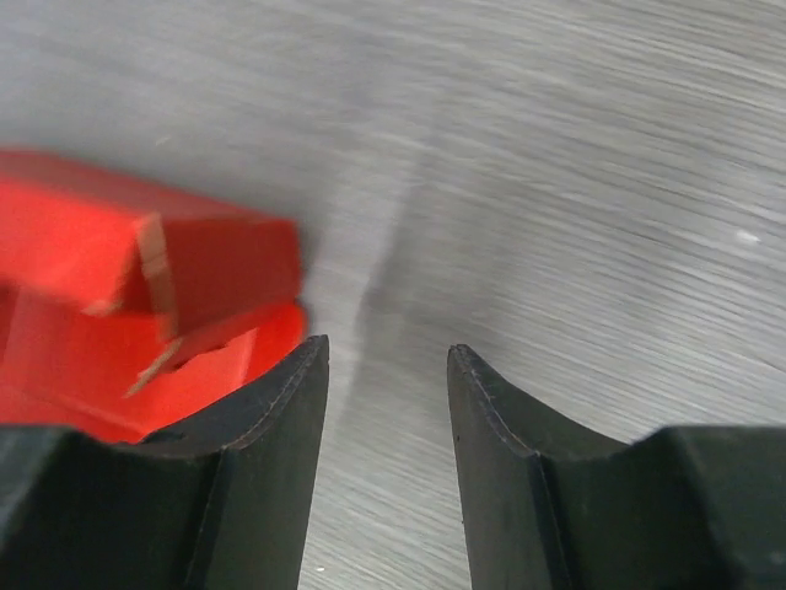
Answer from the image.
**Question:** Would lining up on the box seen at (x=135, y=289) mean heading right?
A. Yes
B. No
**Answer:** B

